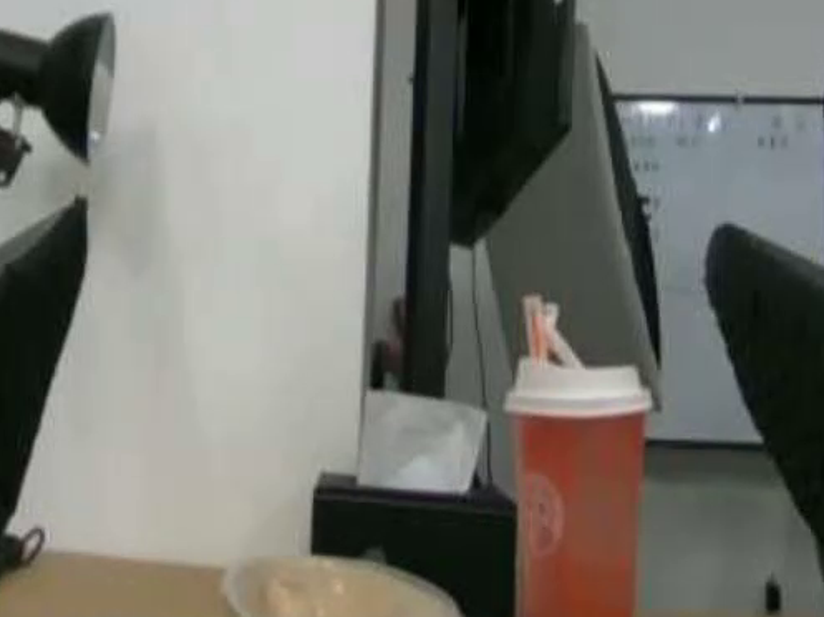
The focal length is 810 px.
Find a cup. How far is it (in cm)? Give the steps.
Location: (579, 413)
Opposite edges: (517, 567), (633, 575)
Size in pixels = √((633 − 517)² + (575 − 567)²) = 116 px
Actual size ≈ 6.8 cm
Depth = focal length × actual size ÷ size in pixels = 810 × 6.8 ÷ 116 = 47.5 cm
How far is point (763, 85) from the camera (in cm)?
302.6
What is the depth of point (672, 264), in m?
2.964
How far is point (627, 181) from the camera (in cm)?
199.9
